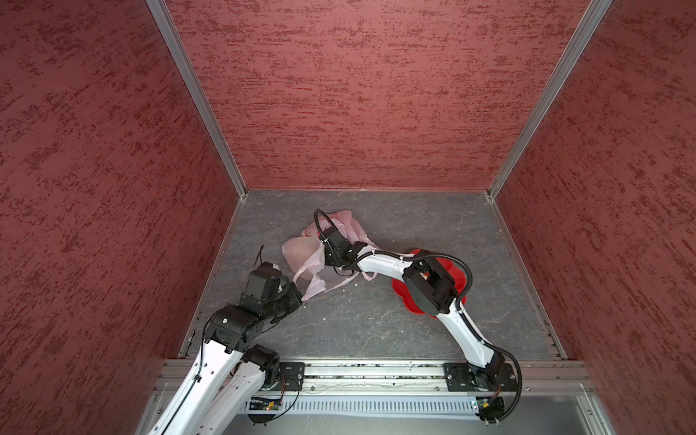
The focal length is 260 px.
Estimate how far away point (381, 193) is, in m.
1.241
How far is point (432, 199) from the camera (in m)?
1.213
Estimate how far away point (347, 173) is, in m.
1.188
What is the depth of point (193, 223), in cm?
90.0
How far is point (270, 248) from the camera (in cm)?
104.6
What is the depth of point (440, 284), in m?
0.605
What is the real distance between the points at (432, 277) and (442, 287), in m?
0.037
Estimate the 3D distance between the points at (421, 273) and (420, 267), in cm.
1.6
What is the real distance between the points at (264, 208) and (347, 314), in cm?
60.5
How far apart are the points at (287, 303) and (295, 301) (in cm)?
2.0
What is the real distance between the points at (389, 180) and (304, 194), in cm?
40.3
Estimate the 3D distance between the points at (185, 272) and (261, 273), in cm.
48.2
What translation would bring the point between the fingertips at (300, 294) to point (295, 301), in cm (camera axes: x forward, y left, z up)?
-10.7, -1.1, 1.6
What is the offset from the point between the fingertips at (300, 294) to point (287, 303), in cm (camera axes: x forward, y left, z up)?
-10.8, 0.8, 1.0
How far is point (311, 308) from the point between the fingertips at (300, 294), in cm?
15.9
